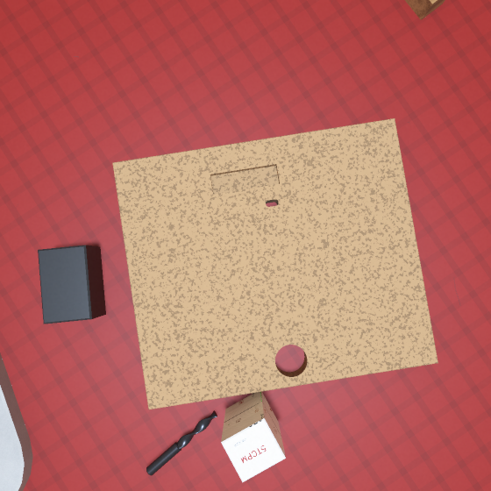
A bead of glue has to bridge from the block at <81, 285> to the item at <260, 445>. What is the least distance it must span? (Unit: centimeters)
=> 11.0
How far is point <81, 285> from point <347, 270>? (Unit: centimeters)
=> 18.1
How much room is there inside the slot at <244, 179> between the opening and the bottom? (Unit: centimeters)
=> 0.5
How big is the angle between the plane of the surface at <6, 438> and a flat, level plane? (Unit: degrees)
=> 0
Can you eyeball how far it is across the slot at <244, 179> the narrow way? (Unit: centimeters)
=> 1.4
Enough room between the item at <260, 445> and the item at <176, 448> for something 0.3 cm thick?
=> yep
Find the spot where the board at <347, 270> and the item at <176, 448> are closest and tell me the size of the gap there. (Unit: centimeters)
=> 1.1
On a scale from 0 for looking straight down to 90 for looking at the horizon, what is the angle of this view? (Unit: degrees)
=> 3
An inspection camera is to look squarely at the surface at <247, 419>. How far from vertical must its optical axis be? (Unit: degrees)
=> 90
